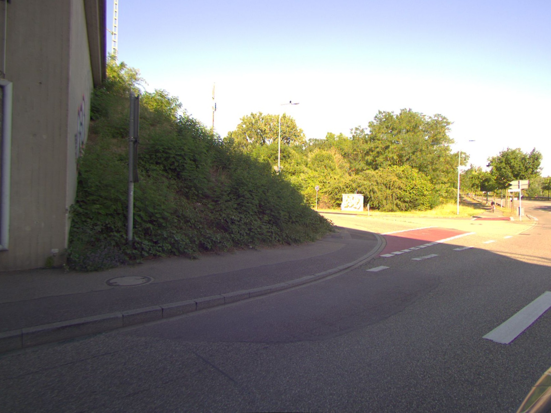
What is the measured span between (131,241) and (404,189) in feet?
127

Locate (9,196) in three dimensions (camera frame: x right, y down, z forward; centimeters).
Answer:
(-451, -17, 588)

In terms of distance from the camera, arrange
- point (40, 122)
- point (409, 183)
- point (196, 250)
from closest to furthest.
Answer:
point (40, 122)
point (196, 250)
point (409, 183)

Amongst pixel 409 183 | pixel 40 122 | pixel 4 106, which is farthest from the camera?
pixel 409 183

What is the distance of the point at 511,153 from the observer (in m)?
41.9

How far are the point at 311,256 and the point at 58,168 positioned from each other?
5.68 m

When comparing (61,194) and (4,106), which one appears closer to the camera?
(4,106)

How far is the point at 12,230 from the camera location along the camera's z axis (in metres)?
5.94

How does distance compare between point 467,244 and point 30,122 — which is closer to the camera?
point 30,122

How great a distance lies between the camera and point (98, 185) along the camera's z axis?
8065 mm

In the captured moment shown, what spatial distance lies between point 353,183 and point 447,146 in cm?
1885

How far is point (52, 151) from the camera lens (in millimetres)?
6234

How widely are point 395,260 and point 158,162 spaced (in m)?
7.74

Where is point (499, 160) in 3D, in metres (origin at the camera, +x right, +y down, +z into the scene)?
(28.46, -5.68, 42.93)

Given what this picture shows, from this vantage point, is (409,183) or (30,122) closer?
(30,122)

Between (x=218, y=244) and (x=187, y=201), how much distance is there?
7.87ft

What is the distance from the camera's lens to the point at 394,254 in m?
9.89

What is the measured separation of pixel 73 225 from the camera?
7.04m

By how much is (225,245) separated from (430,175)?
4024 centimetres

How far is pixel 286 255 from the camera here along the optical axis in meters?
8.38

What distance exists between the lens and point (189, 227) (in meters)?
8.85

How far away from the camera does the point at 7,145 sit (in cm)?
576

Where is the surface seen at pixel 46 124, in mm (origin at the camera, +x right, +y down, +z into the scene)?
(-4096, -1414, 6173)
